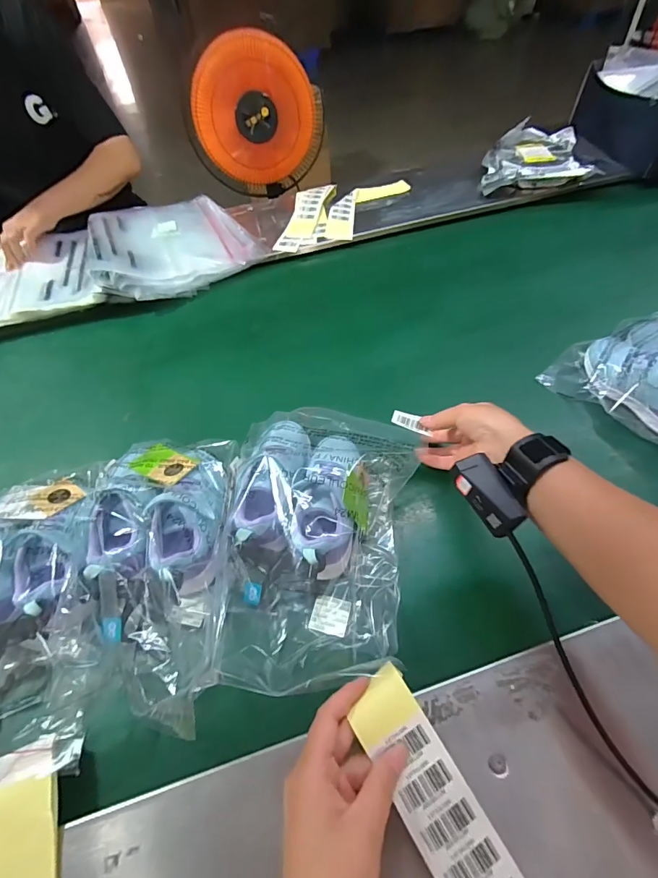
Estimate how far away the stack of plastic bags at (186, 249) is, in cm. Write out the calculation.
Edges: (89, 271), (259, 242)
Physical size ≈ 35.5 cm
Size in pixels = √((259 - 89)² + (271 - 242)²) = 172 px
Focal length ≈ 410 px
Distance from the camera = focal length · physical size / size in pixels = 410 · 35.5 / 172 = 84.6 cm
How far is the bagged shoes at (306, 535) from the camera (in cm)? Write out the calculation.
Edges: (327, 409), (297, 694)
Physical size ≈ 30.8 cm
Size in pixels = √((327 - 297)² + (694 - 409)²) = 287 px
Distance from the camera = focal length · physical size / size in pixels = 410 · 30.8 / 287 = 44.0 cm
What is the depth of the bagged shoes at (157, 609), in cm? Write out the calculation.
Edges: (167, 444), (148, 721)
Physical size ≈ 29.0 cm
Size in pixels = √((167 - 148)² + (721 - 444)²) = 278 px
Distance from the camera = focal length · physical size / size in pixels = 410 · 29.0 / 278 = 42.8 cm
